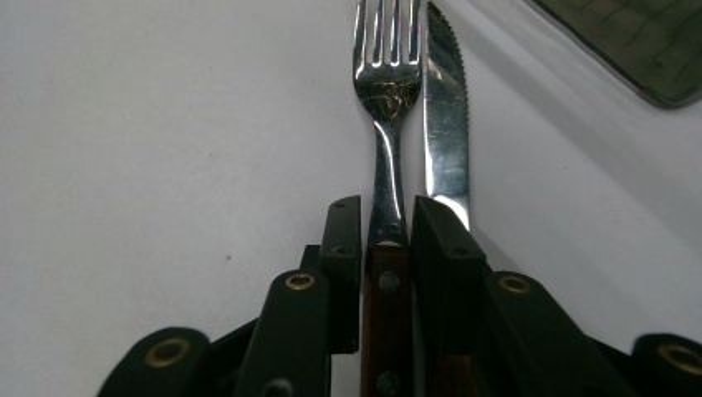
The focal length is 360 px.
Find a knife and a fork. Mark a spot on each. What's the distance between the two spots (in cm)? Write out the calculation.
Knife: at (446, 141), depth: about 12.0 cm
Fork: at (388, 91), depth: about 12.4 cm
Gap in the image plane: about 2.6 cm
Depth gap = 12.4 - 12.0 = 0.4 cm
Distance = sqrt(gap in the image plane^2 + depth gap^2) = sqrt(2.6^2 + 0.4^2) = 2.6 cm
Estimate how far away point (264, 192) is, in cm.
11.6
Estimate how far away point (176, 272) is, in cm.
11.1
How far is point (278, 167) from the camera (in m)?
0.12
